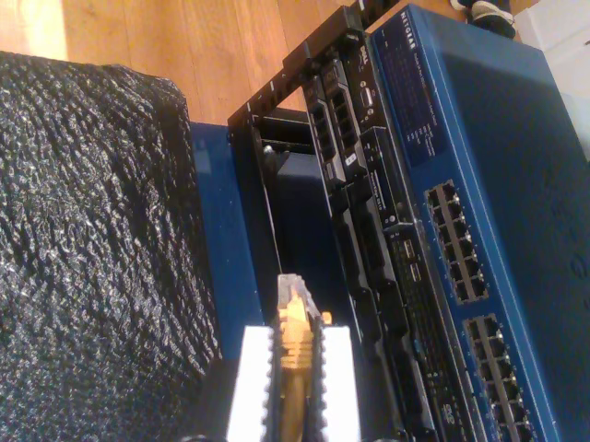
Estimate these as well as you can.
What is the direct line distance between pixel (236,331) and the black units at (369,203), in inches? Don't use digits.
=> eight inches
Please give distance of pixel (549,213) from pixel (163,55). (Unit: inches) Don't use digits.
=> fifty-five inches
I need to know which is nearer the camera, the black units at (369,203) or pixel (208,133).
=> the black units at (369,203)
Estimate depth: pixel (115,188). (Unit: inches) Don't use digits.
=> eighteen inches
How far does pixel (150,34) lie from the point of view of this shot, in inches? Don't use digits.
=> sixty-four inches
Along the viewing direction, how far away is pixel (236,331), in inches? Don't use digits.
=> twenty-two inches
